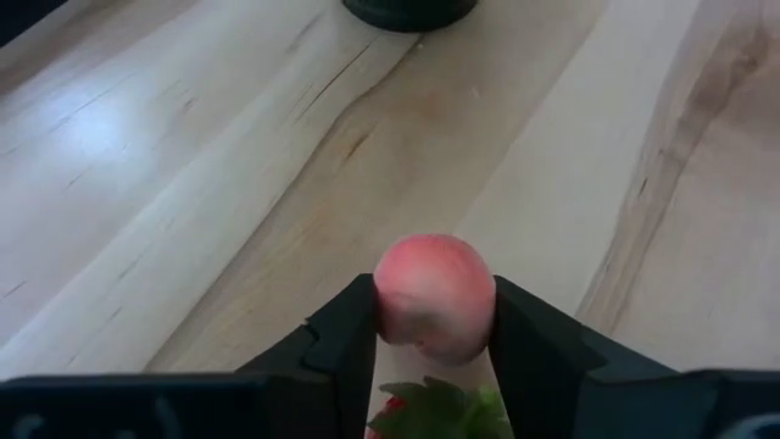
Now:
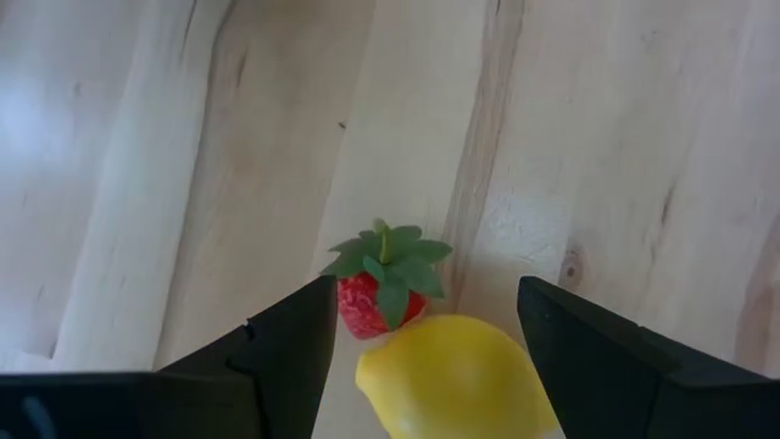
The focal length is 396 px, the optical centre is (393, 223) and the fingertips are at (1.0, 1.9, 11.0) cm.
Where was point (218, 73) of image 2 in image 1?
[331, 143]
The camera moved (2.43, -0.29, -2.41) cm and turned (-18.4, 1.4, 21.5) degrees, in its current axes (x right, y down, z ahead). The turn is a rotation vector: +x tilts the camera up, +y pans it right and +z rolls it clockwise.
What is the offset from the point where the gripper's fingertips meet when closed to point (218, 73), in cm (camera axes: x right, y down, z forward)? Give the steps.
Match in image 1: (331, 143)
Lens distortion: small
With the camera's turn undone = (331, 143) rotated by (18.4, -1.4, -21.5) degrees = (260, 34)
Parallax in x = 260 − 218 = 42 px
Pixels from centre = 260 − 393 = -133 px
Depth = (focal length × move right − pixels from centre × move ahead) ÷ parallax = (396 × 2.43 − (-133) × (-2.41)) ÷ 42 = (962.28 − 320.53) ÷ 42 = 641.75 ÷ 42 = 15.3 cm
Right of the camera = (x − centre x) × depth ÷ focal length = (218 − 393) × 15.3 ÷ 396 = -6.8 cm
Down from the camera = (y − centre y) × depth ÷ focal length = (73 − 223) × 15.3 ÷ 396 = -5.8 cm
From the fingertips = (right, down, depth) − fingertips = (-6.8, -5.8, 15.3) − (1.0, 1.9, 11.0) = (-7.8, -7.7, 4.3) cm
Would closing now pinch that exact spot? no
